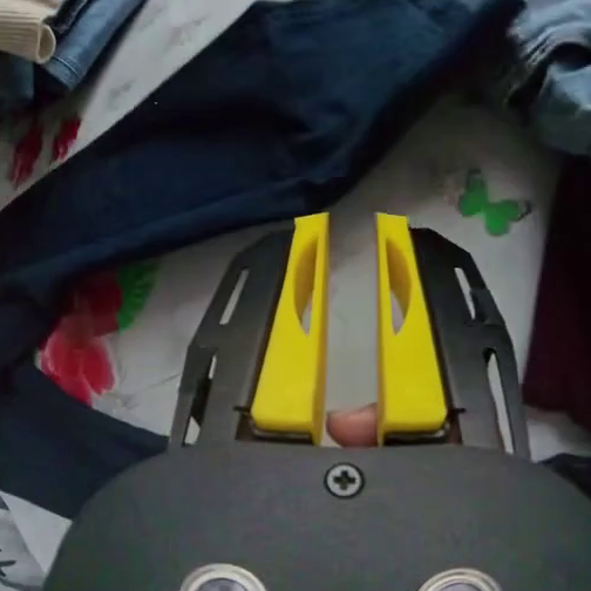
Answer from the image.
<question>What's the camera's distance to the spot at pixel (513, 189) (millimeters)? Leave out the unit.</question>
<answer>190</answer>
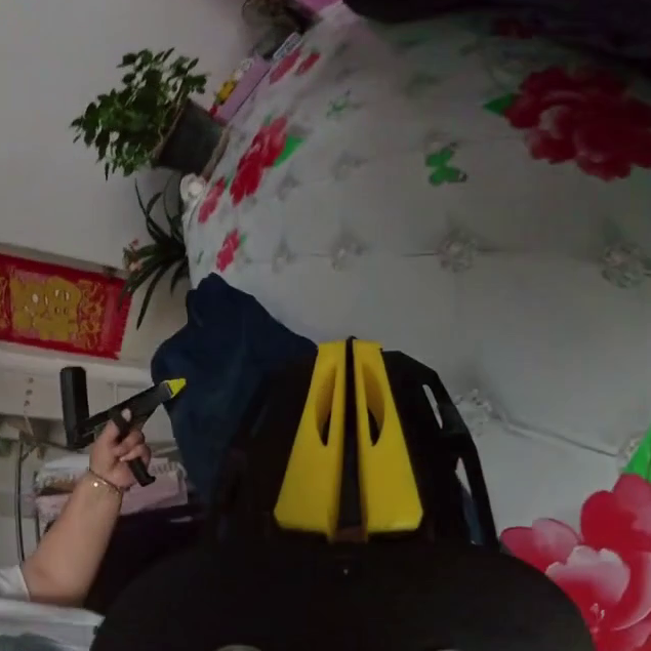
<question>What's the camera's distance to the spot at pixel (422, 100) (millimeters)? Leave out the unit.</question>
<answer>260</answer>
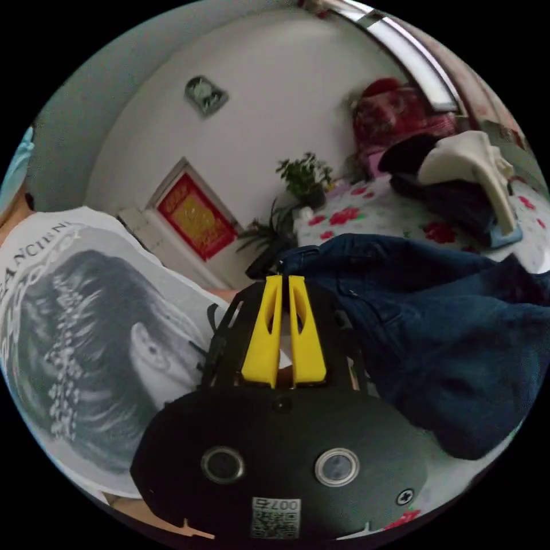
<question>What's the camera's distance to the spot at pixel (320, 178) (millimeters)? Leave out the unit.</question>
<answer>1015</answer>
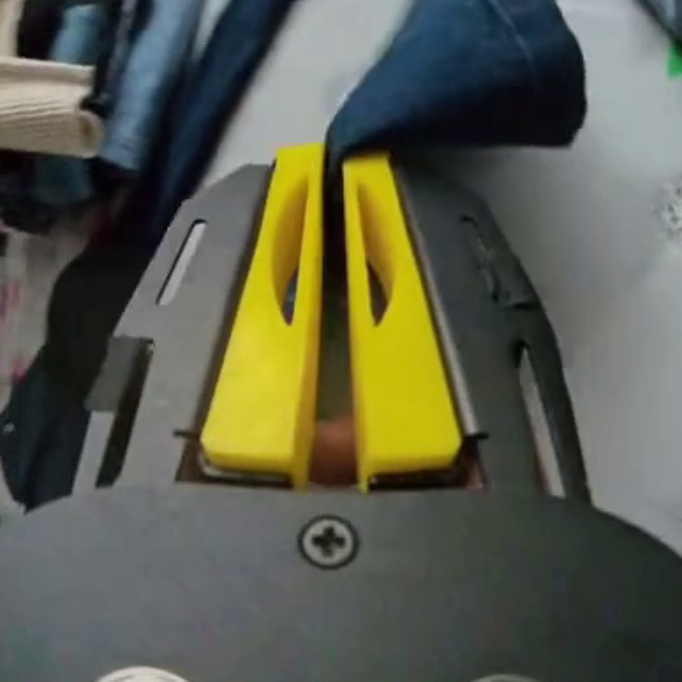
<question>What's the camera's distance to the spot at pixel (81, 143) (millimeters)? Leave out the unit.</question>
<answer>386</answer>
